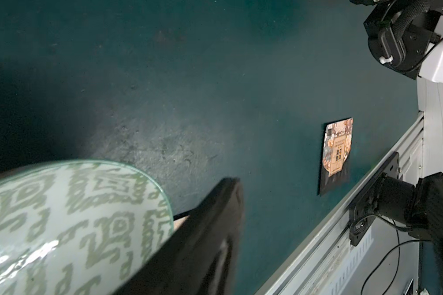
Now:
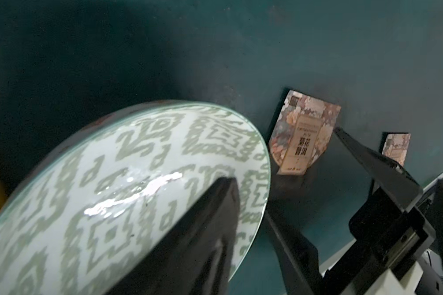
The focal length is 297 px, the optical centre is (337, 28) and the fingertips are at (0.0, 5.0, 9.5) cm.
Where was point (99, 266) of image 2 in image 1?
out of view
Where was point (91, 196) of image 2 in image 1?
out of view
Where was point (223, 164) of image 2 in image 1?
[120, 211]
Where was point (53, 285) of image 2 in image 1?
out of view
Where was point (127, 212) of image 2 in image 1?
[7, 294]
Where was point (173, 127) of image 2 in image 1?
[47, 190]
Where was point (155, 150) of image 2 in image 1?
[29, 219]
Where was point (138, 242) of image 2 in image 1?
out of view
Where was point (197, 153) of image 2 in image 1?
[87, 207]
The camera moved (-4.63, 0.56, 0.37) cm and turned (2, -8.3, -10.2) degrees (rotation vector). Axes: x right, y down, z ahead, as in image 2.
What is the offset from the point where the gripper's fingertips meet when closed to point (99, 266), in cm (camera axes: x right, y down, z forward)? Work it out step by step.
Same point in image 1: out of view, so can't triangulate
Estimated depth ≈ 15.1 cm
Right of the camera ≈ -12.2 cm
Down from the camera ≈ 11.4 cm
Offset = (right, down, depth) − fingertips = (-12.2, 11.4, 15.1) − (0.0, 5.0, 9.5) = (-12.2, 6.4, 5.6) cm
Would closing now pinch that exact spot? no
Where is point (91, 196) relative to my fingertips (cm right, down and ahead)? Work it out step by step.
Same point in image 1: out of view, so can't triangulate
Estimated depth ≈ 15.0 cm
Right of the camera ≈ -12.5 cm
Down from the camera ≈ 8.0 cm
Offset = (right, down, depth) − fingertips = (-12.5, 8.0, 15.0) − (0.0, 5.0, 9.5) = (-12.5, 3.0, 5.5) cm
Would closing now pinch that exact spot? no
